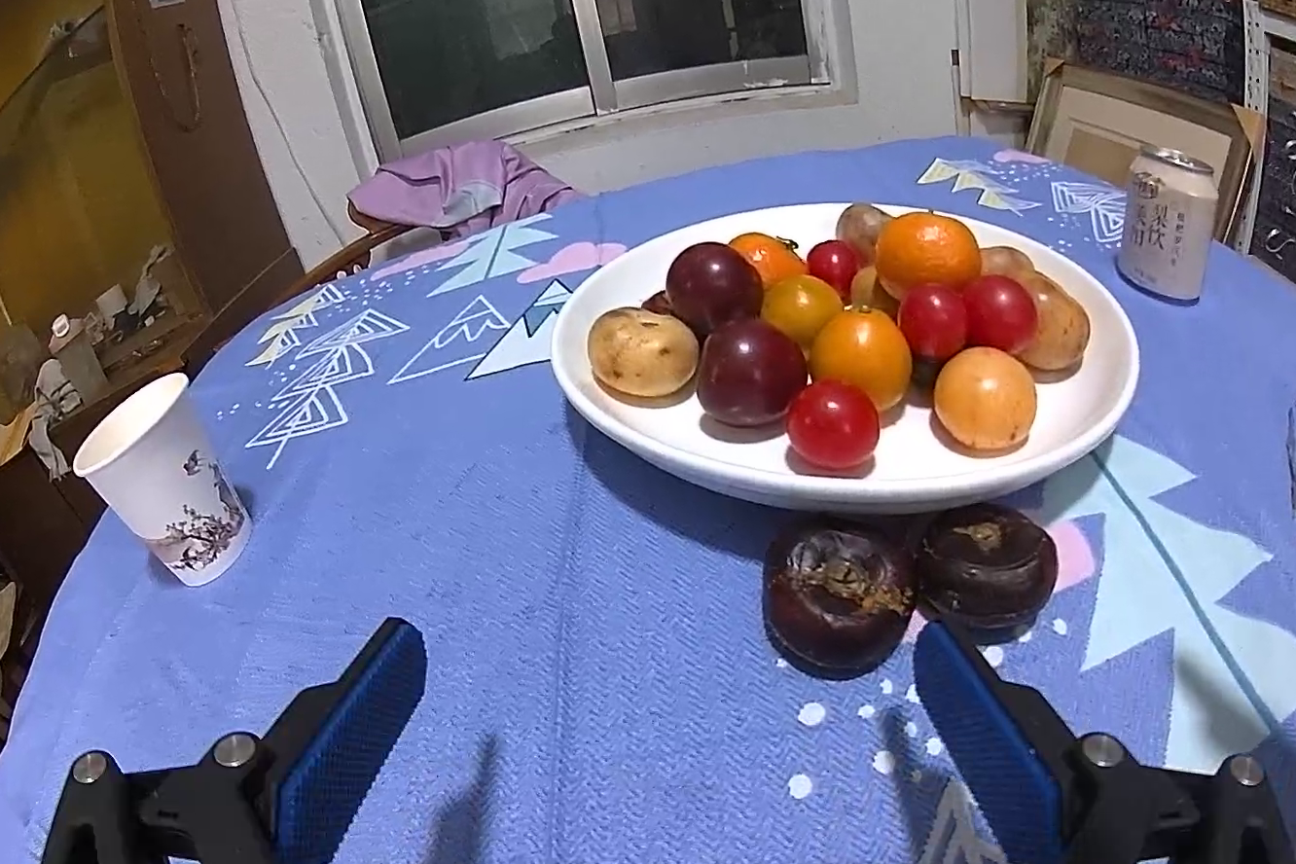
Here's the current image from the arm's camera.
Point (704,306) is 4 cm above the table.
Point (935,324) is 4 cm above the table.
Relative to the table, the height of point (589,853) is 0 cm.
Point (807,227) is 2 cm above the table.
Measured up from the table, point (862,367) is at 3 cm.
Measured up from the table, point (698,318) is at 4 cm.
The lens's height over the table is 15 cm.
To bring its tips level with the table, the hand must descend 4 cm.
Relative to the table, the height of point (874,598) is 2 cm.
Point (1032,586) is 2 cm above the table.
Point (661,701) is 0 cm above the table.
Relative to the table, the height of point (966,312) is 5 cm.
